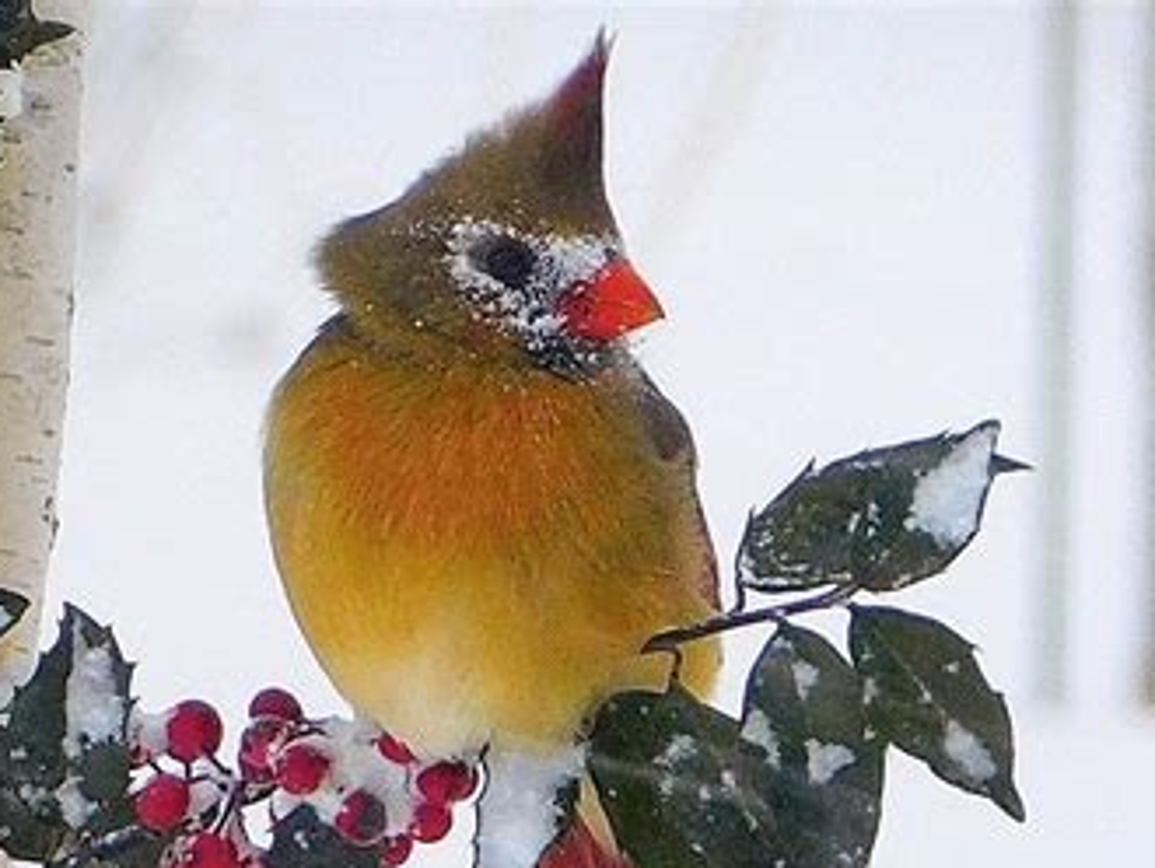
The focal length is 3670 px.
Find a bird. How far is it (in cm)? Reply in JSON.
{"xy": [526, 589], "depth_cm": 61.5}
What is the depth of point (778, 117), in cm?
71.2
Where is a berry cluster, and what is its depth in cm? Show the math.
Position in the image: (281, 778)
Edges: (134, 792), (474, 789)
Apparent span = √((474 - 134)² + (792 - 789)²) = 340 px
Real span ≈ 5.7 cm
Distance from the camera = focal length · real span / apparent span = 3670 · 5.7 / 340 = 61.5 cm
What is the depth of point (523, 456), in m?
0.62
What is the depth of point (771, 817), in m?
0.60
